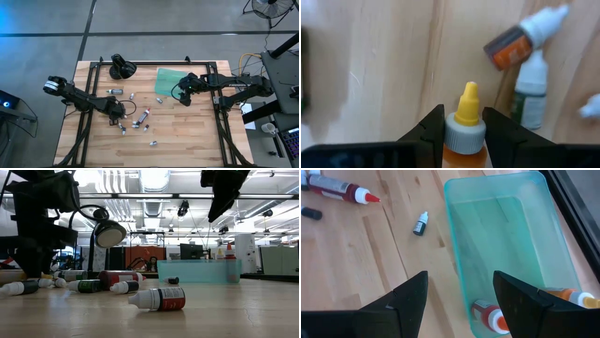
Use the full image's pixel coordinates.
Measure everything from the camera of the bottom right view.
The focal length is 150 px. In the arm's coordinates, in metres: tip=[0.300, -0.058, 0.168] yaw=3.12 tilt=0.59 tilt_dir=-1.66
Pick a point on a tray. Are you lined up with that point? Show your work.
Tray: pixel (507, 240)
Going straight down, the gripper lands at: (451, 285)
Gap right in the picture ≈ 0.115 m
Gap up in the picture ≈ 0.093 m
Picture right, in the arm's axes = (cos(yaw), sin(yaw)) = (cos(3.12), sin(3.12)) = (-1.000, 0.022)
Picture up, in the arm's axes = (-sin(yaw), cos(yaw)) = (-0.022, -1.000)
Move = gap right × picture right + gap up × picture up = 0.115 × (-1.000, 0.022) + 0.093 × (-0.022, -1.000) = (-0.117, -0.090) m
Goal = tip + move = (0.300, -0.058) + (-0.117, -0.090) = (0.183, -0.148) m
Distance to move = √((-0.117)² + (-0.090)²) = 0.148 m
Lined up (within 0.02 m)? 0.148 ≥ 0.02, so no
